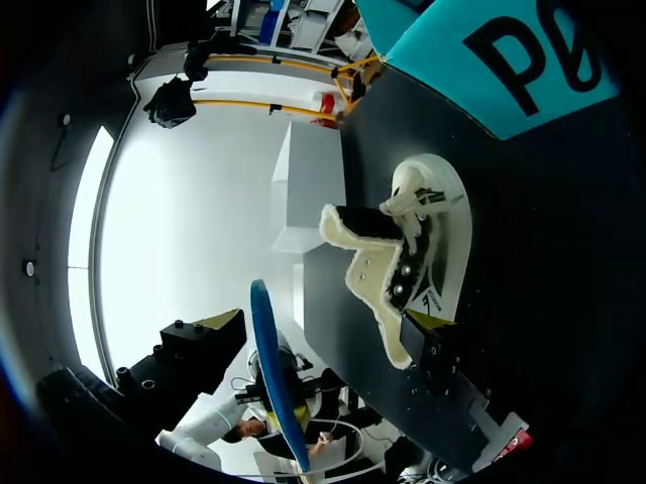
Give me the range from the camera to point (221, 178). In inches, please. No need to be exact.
approximately 60 inches
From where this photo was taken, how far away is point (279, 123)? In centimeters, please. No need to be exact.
approximately 172 centimeters
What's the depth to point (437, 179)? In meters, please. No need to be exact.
approximately 0.19 meters
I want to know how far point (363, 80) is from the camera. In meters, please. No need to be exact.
approximately 1.62 meters
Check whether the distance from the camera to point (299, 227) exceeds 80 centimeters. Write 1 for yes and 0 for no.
0
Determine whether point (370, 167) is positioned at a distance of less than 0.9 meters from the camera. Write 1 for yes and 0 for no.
1
